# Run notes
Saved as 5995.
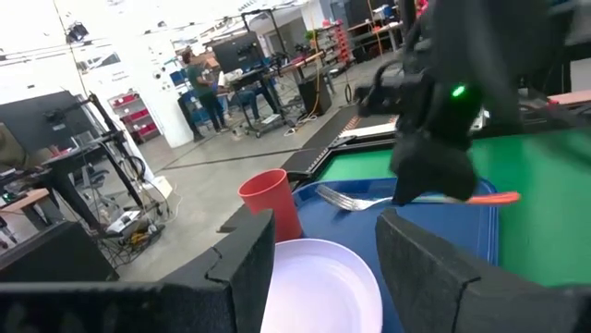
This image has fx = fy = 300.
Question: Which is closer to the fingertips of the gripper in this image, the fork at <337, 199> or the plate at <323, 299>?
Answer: the plate

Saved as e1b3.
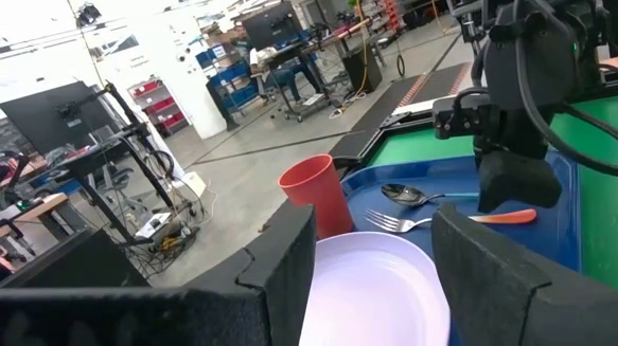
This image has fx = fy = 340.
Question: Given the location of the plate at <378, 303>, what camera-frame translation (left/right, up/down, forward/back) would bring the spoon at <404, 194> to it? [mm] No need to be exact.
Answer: 55 mm to the left / 102 mm down / 150 mm back

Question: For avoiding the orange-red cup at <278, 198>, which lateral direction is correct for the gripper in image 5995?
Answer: right

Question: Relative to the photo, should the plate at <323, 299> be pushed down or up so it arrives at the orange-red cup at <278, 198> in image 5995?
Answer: up

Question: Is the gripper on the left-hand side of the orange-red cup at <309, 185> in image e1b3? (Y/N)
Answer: N

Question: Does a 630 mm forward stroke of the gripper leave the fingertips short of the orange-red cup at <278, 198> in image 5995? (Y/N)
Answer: N

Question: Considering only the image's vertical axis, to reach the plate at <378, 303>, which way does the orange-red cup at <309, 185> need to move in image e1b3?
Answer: down

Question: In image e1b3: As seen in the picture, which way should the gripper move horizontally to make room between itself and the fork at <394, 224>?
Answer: left

